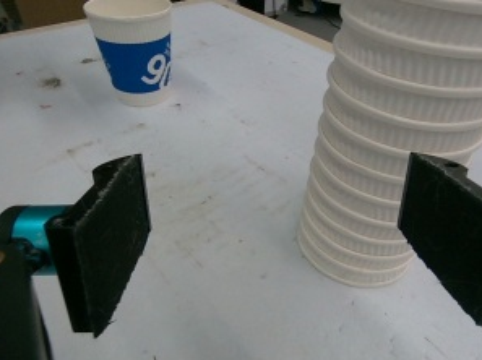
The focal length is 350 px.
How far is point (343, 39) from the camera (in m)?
0.15
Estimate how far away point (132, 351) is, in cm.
18.7
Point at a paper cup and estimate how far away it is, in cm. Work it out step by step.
Pixel: (130, 21)
Edge pixels: (101, 53), (169, 53)
Apparent size = 169 - 101 = 68 px
Physical size ≈ 6.3 cm
Depth = focal length × physical size / apparent size = 350 × 6.3 / 68 = 32.4 cm
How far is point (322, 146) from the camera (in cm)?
18.8
